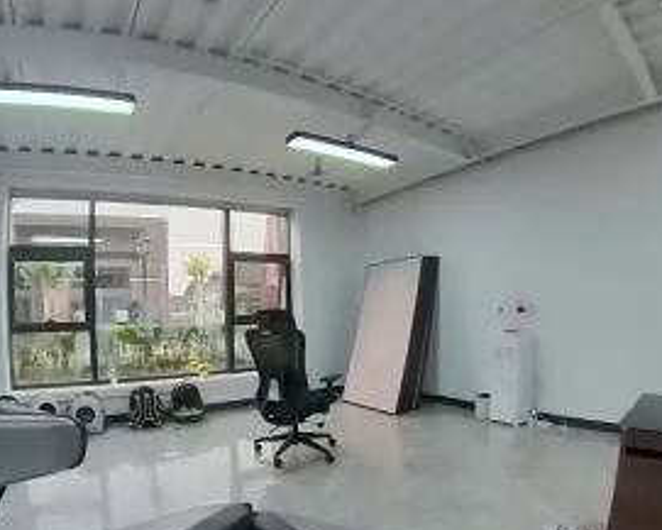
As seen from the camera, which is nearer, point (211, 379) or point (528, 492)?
point (528, 492)

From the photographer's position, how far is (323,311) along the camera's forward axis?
4419mm

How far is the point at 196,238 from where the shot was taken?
12.610ft

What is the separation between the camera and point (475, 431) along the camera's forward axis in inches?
112.07

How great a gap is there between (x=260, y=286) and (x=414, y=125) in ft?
7.67

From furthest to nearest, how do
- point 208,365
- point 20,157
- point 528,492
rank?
point 208,365 → point 20,157 → point 528,492

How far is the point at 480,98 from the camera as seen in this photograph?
2899mm

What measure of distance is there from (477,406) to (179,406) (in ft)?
9.37

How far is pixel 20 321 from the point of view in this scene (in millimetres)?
2676

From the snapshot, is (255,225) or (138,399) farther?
(255,225)

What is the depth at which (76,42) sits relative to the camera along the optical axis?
1627 millimetres

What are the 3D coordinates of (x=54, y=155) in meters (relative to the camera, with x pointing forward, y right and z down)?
(2.883, -2.534, -1.143)

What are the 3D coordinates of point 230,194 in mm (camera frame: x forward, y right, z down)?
(3961, -1078, -799)

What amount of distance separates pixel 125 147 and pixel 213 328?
206.1 cm

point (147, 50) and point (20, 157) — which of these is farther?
point (20, 157)

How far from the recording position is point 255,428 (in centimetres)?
292.9

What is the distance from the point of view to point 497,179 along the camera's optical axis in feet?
11.86

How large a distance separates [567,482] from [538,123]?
9.260 ft

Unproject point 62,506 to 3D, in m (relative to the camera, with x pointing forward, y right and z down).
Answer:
(1.361, -1.404, 1.264)

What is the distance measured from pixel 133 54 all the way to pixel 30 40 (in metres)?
0.58

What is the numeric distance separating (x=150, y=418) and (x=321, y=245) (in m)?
2.78

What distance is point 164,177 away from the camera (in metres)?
3.53

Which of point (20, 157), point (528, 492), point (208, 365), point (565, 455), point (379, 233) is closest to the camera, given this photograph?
point (528, 492)
